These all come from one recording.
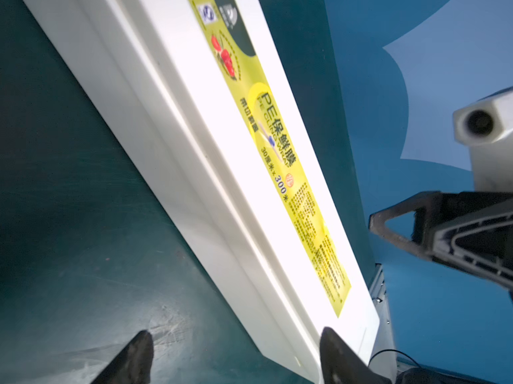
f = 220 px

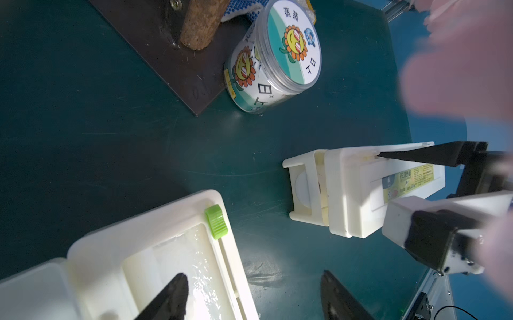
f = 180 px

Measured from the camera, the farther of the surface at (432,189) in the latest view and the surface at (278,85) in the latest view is the surface at (432,189) in the latest view.
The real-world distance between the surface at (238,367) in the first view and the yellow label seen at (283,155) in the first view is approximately 197 millimetres.
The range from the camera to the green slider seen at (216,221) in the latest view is 129 millimetres.
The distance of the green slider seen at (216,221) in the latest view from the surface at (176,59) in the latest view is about 176 millimetres.
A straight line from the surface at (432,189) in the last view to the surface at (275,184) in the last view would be 248 millimetres long.
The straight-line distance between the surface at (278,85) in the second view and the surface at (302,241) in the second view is 212 millimetres.
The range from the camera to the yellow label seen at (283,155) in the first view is 138 millimetres.
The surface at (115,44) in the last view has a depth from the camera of 173 millimetres.
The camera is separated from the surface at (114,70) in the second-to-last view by 106 millimetres.
